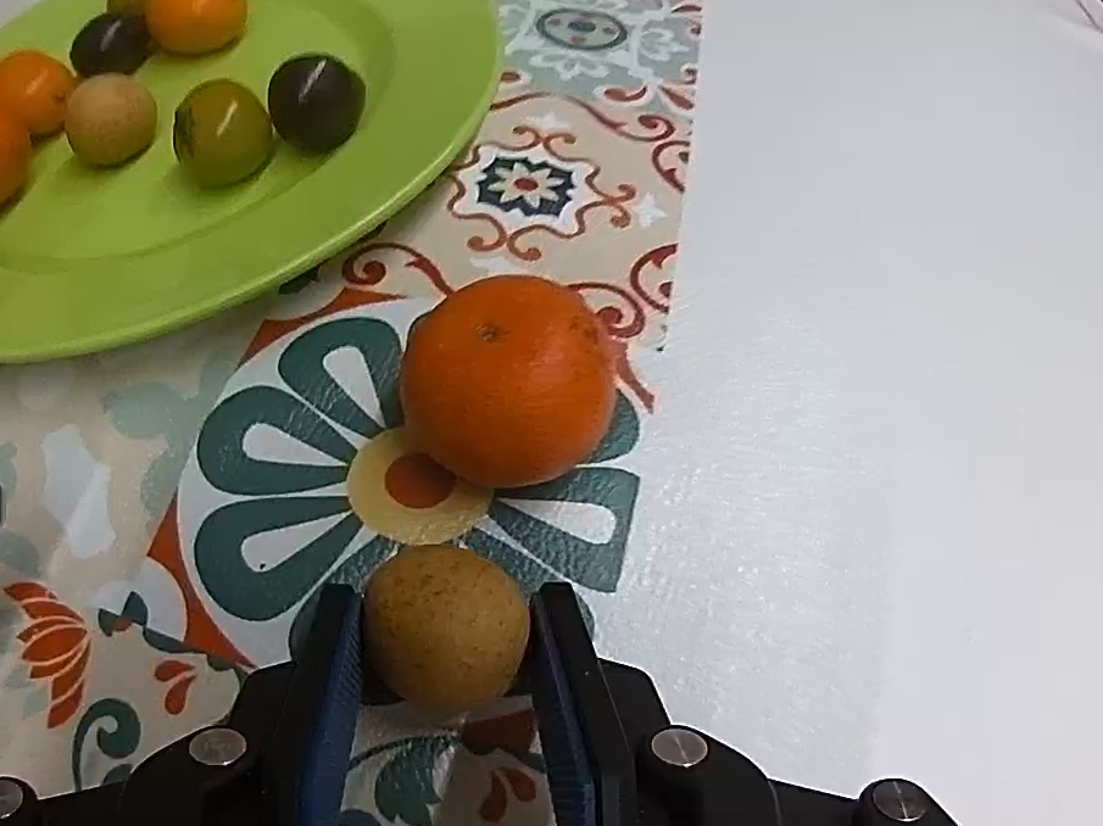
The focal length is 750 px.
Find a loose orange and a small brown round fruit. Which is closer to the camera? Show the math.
Loose orange: at (510, 379), depth ~ 12.7 cm
Small brown round fruit: at (445, 629), depth ~ 10.1 cm
Comparison: 10.1 < 12.7
Closer to the camera: small brown round fruit
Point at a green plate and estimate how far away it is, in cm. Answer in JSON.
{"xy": [241, 273], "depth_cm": 15.8}
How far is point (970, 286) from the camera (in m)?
0.175
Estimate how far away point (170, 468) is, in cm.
15.6
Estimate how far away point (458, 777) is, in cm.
12.1
